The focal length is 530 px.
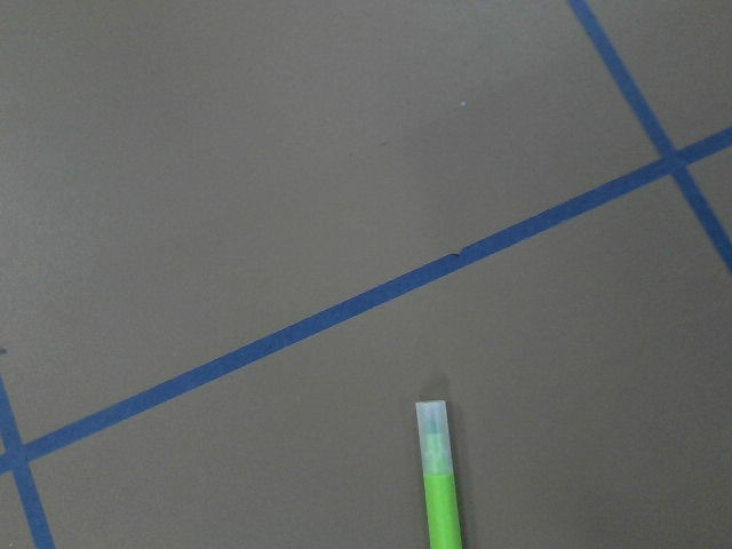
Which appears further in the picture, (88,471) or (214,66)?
(214,66)

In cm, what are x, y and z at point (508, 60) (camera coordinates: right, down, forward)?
(6.0, -9.1, 22.3)

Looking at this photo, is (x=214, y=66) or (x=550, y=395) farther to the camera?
(x=214, y=66)

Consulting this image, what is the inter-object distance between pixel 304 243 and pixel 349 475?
92 mm

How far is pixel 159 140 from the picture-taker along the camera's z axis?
22.3cm

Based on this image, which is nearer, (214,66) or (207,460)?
(207,460)

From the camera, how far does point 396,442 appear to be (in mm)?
203

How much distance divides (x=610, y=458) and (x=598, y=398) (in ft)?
0.07

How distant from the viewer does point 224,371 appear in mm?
210

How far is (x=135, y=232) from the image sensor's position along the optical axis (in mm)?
218

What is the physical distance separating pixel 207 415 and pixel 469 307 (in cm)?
11.1

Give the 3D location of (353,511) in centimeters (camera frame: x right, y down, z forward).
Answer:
(-0.5, 8.9, 20.0)

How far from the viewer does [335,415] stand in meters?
0.20

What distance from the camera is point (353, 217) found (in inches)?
8.51

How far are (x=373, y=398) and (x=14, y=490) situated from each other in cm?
14.5

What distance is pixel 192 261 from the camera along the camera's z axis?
215mm

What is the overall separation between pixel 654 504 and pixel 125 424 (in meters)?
0.20

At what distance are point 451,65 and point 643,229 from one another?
103 mm

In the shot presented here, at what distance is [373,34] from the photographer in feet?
0.74

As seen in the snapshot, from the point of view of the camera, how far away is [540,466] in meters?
0.20

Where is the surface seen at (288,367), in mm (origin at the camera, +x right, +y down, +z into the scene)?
(-30, 36, 209)
